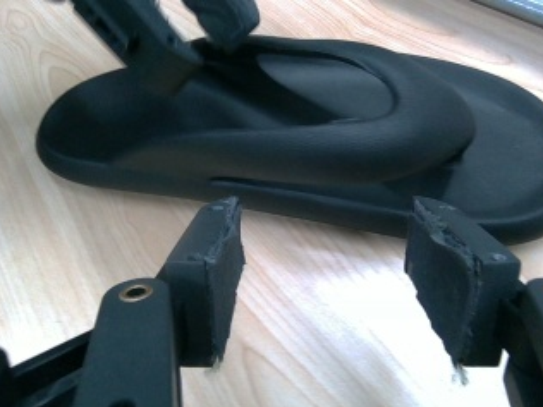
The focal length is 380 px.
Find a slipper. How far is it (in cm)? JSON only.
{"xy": [323, 127], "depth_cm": 13.8}
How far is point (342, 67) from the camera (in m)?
0.17
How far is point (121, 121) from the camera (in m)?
0.20
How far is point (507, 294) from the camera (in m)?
0.07
